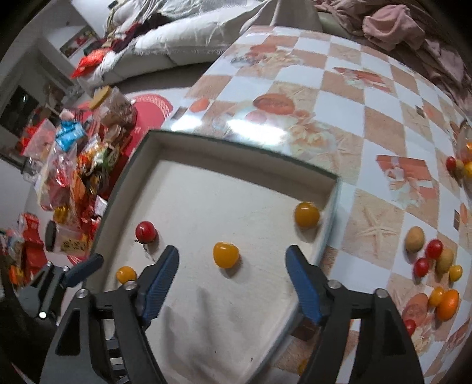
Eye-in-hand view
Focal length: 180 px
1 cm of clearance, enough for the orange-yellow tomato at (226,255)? no
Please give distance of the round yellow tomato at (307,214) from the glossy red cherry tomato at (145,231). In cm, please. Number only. 14.7
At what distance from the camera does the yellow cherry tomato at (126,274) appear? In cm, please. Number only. 15.6
